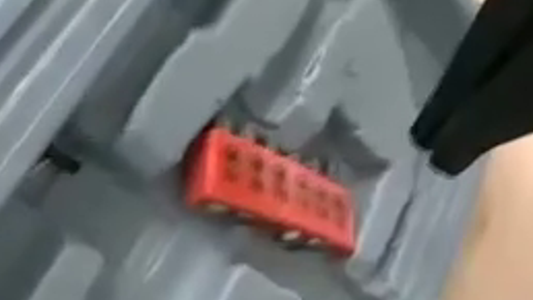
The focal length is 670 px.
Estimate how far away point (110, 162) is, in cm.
14.6
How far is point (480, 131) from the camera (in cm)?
15.1
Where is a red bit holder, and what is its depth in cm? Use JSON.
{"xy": [273, 195], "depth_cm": 16.7}
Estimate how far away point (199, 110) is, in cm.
15.2
